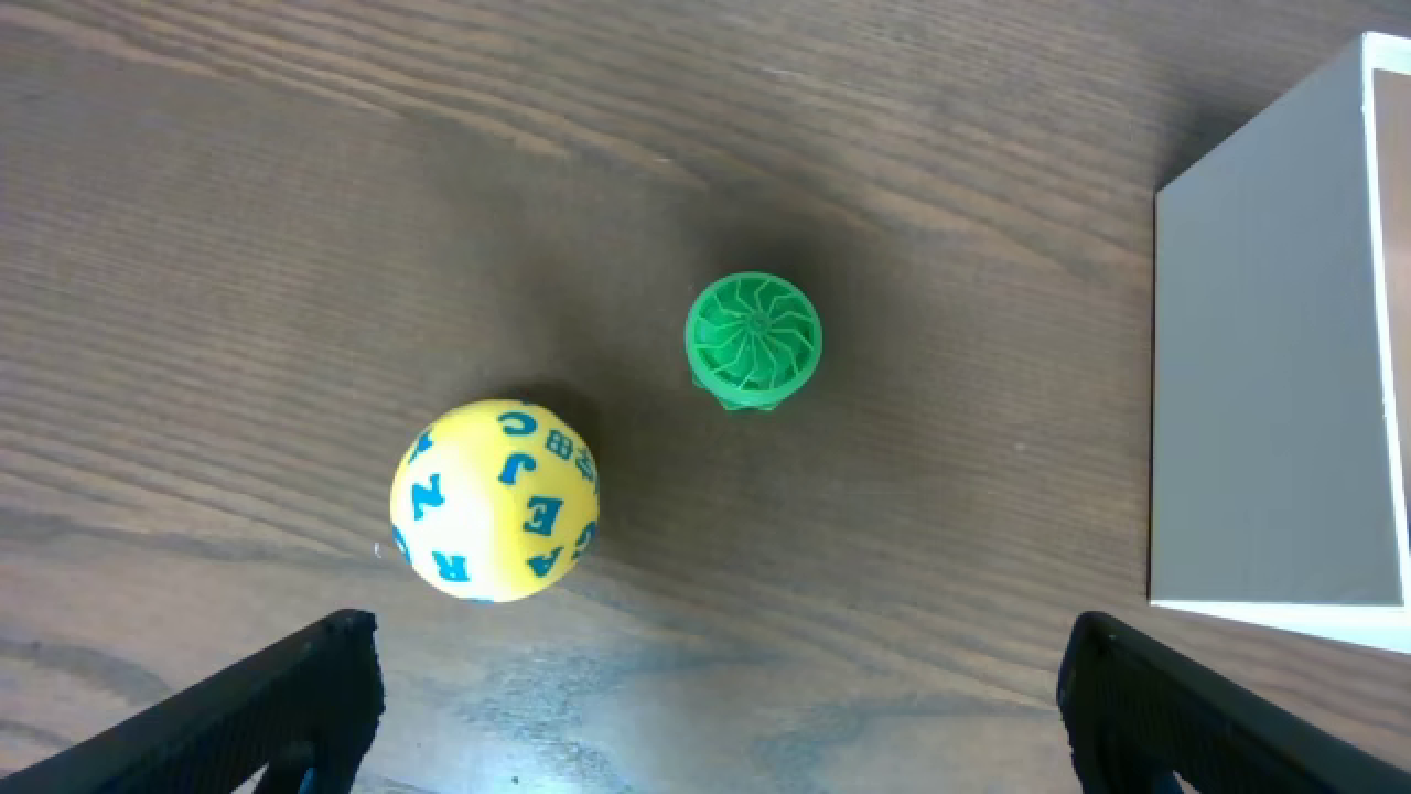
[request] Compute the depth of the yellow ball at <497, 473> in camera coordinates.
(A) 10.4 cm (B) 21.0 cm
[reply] (B)
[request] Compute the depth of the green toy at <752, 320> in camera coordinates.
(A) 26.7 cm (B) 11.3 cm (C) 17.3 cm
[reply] (A)
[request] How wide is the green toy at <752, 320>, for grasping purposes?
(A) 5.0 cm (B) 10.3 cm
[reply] (A)
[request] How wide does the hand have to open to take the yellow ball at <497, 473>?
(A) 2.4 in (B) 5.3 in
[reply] (A)
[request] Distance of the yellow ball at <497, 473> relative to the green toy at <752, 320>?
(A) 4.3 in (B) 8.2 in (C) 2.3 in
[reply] (A)
